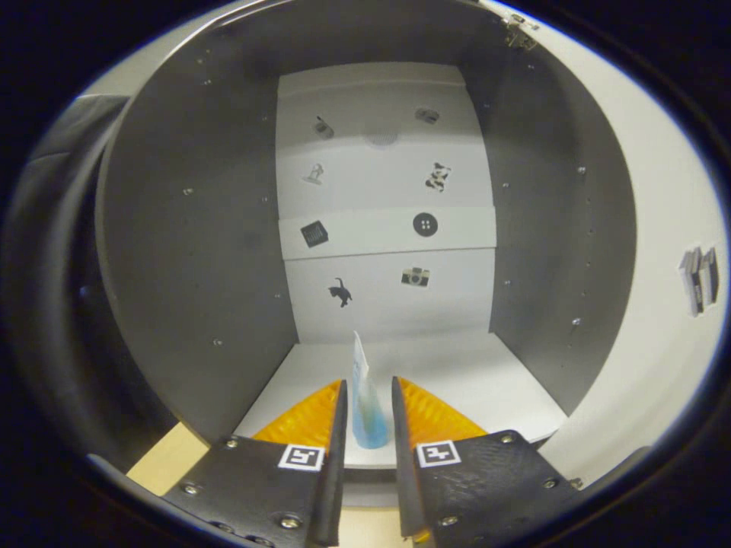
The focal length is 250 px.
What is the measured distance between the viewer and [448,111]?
0.32 m

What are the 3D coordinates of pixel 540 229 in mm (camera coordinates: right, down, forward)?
(196, -60, 227)

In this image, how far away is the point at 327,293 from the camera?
389mm

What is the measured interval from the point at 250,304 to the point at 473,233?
0.34 metres

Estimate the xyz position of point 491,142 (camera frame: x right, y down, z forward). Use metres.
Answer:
(0.193, -0.238, 0.302)

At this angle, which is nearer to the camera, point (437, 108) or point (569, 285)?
point (569, 285)

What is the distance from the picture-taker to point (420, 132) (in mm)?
337

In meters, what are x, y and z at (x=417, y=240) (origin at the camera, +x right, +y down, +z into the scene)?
(0.079, -0.059, 0.370)

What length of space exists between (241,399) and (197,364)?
0.260 ft

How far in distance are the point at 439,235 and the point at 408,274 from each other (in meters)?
0.08

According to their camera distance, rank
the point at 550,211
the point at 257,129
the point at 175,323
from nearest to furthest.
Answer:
the point at 175,323 < the point at 550,211 < the point at 257,129

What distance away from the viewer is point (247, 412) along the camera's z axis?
212mm

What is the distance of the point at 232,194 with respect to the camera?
245mm

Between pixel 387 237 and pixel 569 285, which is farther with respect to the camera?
pixel 387 237

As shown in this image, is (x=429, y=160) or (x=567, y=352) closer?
(x=567, y=352)

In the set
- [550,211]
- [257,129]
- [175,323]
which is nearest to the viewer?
[175,323]

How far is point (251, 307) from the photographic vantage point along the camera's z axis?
274 millimetres

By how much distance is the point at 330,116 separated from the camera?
33.6 cm

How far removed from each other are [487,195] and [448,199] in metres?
0.07

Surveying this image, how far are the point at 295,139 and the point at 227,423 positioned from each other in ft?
1.49

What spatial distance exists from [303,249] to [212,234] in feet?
0.57

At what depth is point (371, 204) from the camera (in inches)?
14.30

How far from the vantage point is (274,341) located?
1.038ft
